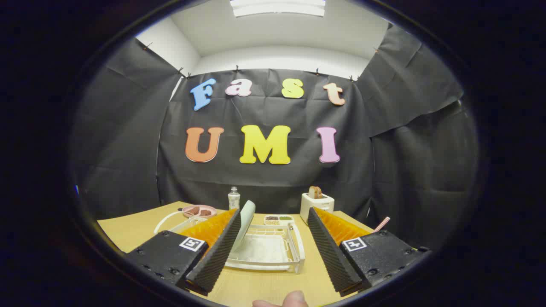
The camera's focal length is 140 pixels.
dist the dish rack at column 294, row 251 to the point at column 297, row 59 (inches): 66.6
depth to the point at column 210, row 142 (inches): 34.3
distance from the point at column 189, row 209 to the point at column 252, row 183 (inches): 17.7
